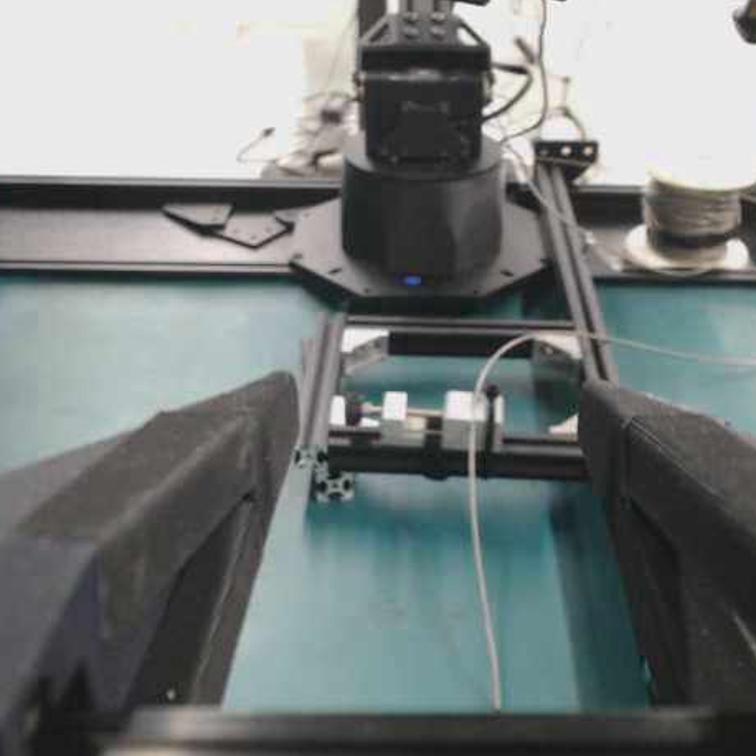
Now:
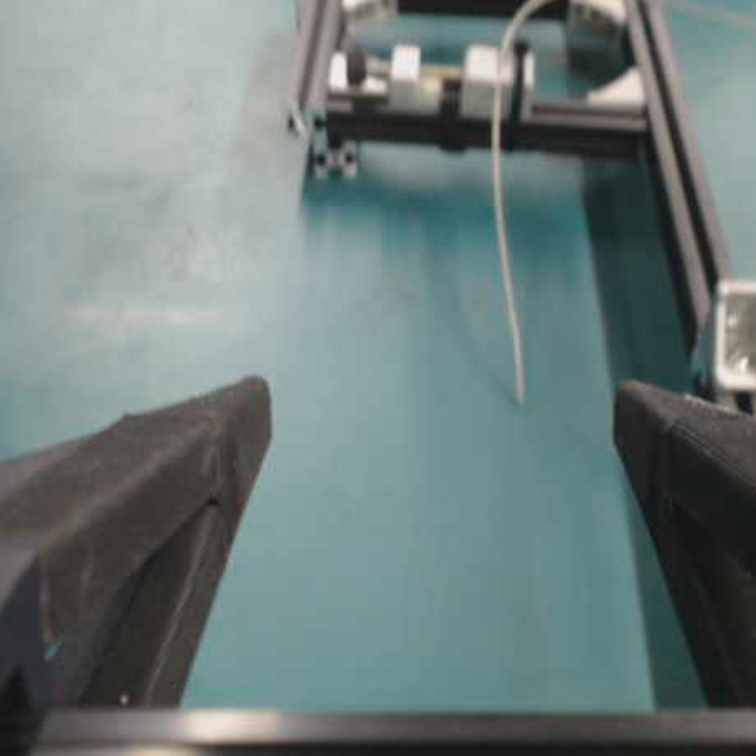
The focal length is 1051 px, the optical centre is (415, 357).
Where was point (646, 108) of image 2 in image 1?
hidden
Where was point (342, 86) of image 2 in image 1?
[341, 425]
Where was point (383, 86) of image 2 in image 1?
[376, 424]
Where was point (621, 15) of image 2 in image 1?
[577, 355]
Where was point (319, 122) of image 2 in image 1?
[321, 456]
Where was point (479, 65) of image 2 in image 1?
[457, 406]
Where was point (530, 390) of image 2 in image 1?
[508, 697]
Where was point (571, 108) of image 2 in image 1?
[536, 439]
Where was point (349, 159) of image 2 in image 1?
[346, 486]
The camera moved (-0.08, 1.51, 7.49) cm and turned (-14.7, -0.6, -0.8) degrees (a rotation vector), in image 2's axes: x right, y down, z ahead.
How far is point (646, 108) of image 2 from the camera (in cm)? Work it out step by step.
In image 1: hidden, so can't triangulate
Depth ≈ 48.7 cm
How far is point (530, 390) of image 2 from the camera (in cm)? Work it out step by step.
In image 1: (508, 697)
Lens distortion: small
Without the rotation = (508, 697) rotated by (14.7, 0.6, 0.8) degrees = (512, 418)
Shift in y = 418 − 390 = 28 px
Pixels from centre = 418 − 357 = 61 px
Depth = (focal length × move down − pixels from centre × move ahead) / shift = (1051 × 1.51 − 61 × 7.49) / 28 = (1587.01 − 456.89) / 28 = 1130.12 / 28 = 40.4 cm
